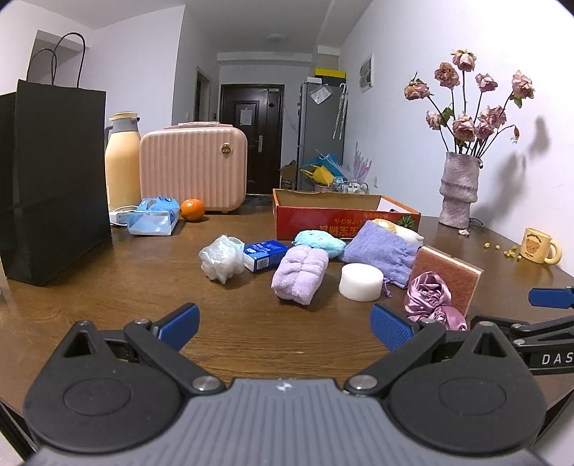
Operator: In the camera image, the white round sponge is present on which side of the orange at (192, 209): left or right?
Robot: right
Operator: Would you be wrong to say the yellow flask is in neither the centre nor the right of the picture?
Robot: no
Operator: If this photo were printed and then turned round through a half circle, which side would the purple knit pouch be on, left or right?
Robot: left
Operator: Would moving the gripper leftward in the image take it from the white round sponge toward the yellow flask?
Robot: yes
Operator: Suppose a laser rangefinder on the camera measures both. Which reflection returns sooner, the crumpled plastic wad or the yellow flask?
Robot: the crumpled plastic wad
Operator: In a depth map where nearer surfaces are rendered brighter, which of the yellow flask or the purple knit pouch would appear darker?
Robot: the yellow flask
